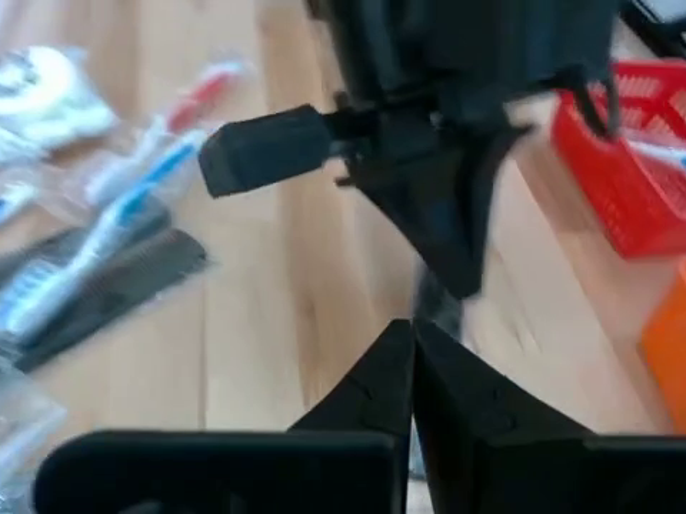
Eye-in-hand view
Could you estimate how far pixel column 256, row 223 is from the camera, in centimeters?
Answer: 27.6 cm.
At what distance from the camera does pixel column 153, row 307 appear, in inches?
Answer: 9.3 in.
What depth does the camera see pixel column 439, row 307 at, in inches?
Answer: 10.0 in.
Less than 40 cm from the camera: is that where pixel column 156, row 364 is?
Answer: Yes.
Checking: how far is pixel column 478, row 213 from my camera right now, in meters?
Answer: 0.195 m.
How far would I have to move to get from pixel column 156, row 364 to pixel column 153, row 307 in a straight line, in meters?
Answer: 0.031 m.
